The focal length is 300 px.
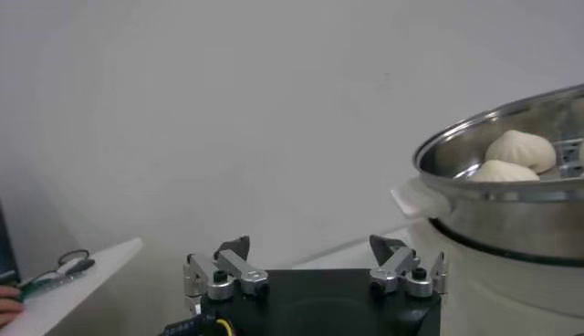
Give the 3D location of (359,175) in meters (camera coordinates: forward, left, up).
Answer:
(0.645, -0.140, -0.010)

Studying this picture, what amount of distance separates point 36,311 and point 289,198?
0.449m

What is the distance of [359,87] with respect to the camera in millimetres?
600

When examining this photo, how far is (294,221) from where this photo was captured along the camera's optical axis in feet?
2.214

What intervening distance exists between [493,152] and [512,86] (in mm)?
294

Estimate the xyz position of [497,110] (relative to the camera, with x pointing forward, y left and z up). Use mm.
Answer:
(433, -296, 89)

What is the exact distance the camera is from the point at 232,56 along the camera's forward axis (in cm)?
59.3

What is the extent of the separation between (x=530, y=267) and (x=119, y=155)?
28.12 inches

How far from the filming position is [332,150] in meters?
0.634

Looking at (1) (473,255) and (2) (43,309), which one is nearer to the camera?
(1) (473,255)

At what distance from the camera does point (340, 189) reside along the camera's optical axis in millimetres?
654

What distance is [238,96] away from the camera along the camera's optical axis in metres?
0.612

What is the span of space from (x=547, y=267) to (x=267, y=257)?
54.6 centimetres

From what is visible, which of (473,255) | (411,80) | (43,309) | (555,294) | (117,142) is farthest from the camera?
(117,142)

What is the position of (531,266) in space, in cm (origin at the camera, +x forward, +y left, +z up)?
(24.6, -19.6, -7.9)

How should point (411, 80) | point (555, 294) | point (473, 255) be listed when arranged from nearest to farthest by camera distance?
point (555, 294) < point (473, 255) < point (411, 80)

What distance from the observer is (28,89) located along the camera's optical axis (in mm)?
617

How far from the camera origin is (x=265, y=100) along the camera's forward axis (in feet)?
2.010

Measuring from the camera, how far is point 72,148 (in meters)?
0.647

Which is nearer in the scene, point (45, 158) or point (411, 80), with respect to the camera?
point (411, 80)

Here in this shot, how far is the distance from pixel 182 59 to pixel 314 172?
0.353 meters

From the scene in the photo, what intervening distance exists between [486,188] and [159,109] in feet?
1.959

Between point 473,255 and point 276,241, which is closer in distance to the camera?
point 473,255
